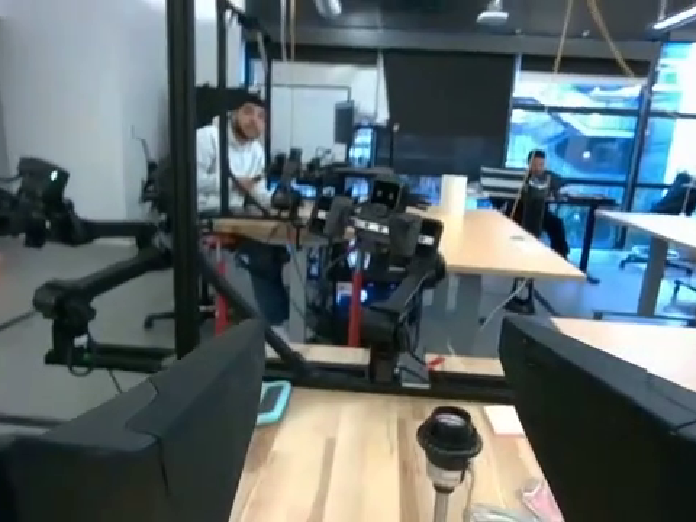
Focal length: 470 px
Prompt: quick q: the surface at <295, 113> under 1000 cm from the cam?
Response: Yes

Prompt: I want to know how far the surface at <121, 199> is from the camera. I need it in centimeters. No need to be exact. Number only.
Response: 425

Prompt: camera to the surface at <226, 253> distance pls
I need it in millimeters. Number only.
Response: 2630

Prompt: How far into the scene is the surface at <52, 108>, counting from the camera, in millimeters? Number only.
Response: 4136

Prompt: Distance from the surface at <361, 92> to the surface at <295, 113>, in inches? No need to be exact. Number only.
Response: 26

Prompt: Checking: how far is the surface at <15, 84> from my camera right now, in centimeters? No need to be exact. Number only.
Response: 410

